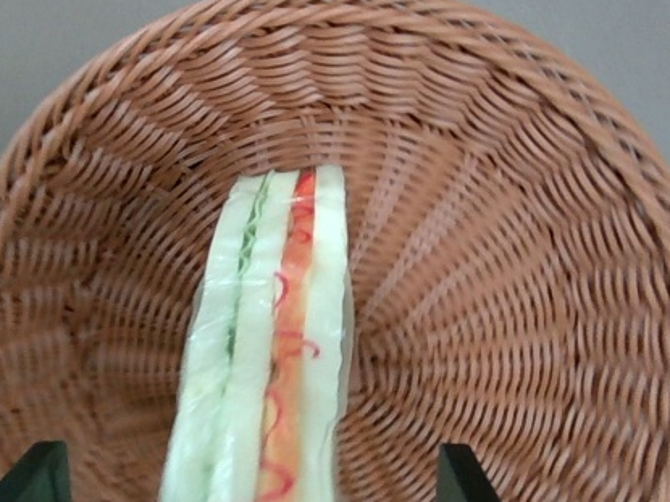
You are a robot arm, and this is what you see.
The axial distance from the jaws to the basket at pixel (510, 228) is 11.4cm.
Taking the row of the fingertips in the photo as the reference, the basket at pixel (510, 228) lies above it.
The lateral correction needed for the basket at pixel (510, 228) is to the right.
